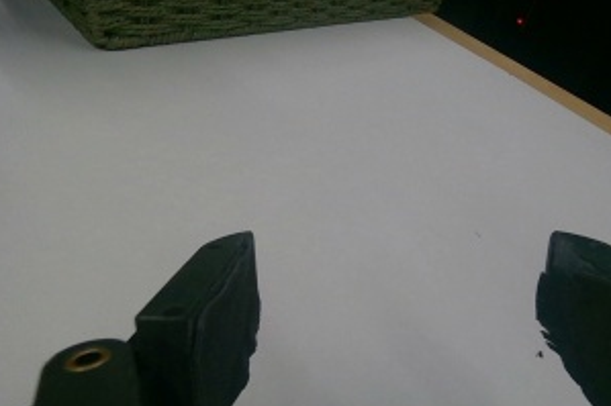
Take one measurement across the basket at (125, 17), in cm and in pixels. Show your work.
Real size ≈ 29.1 cm
Opposite edges: (66, 18), (391, 18)
Size in the image = 391 - 66 = 325 px
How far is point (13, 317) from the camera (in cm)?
15.7
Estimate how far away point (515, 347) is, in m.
0.201
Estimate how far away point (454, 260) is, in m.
0.231
